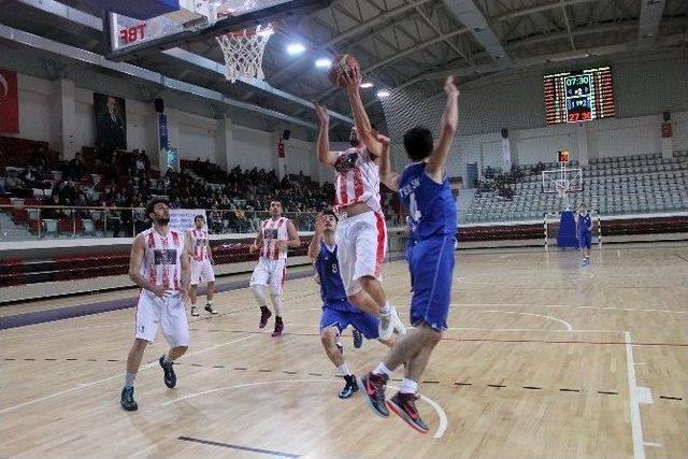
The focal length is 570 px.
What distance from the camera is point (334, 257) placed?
570cm

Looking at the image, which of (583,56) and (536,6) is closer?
(536,6)

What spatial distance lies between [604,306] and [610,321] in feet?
4.94

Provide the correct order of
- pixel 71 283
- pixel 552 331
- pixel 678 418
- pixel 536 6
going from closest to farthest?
pixel 678 418
pixel 552 331
pixel 71 283
pixel 536 6

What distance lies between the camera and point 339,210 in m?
4.58

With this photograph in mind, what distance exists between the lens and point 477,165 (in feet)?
111

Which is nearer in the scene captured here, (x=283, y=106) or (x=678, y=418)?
(x=678, y=418)

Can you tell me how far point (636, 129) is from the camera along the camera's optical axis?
3083 centimetres

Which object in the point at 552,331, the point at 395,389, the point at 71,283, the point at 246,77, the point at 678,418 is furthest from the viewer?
the point at 71,283

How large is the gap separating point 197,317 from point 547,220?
21.6 meters

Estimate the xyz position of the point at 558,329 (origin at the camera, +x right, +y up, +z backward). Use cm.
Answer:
(283, -132, -746)

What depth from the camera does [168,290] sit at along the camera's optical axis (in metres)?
5.04

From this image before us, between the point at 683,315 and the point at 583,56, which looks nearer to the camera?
the point at 683,315

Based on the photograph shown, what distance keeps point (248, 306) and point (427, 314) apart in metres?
9.01

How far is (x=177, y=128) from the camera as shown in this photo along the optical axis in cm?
2600

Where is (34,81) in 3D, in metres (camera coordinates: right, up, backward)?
(-11.00, 5.28, -20.11)

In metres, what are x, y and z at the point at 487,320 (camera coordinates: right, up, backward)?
(2.17, -1.38, -8.55)

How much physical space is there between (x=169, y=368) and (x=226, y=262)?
16052 mm

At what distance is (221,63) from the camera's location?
2358 centimetres

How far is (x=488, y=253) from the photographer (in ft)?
90.2

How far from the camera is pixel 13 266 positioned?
14672mm

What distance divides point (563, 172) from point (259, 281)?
22772mm

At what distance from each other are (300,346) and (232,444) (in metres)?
3.41
